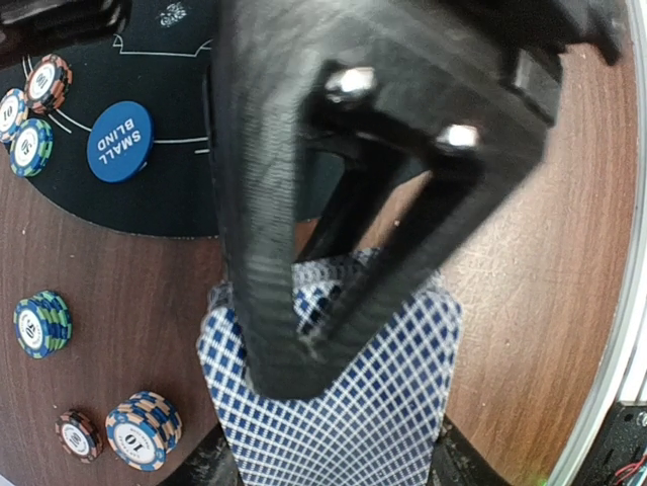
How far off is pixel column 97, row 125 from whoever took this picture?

around 6.4 inches

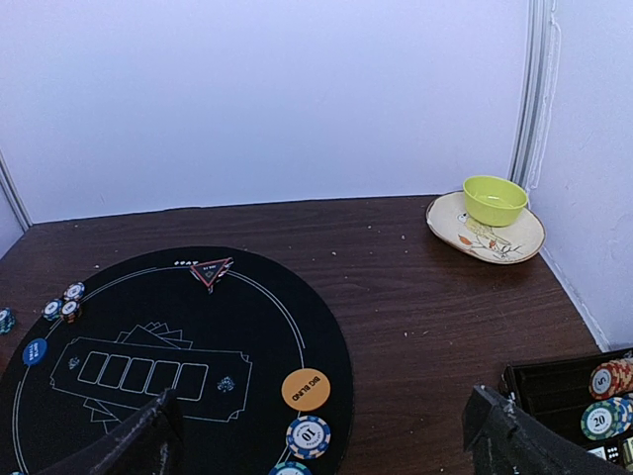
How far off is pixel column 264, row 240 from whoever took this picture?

around 20.8 inches

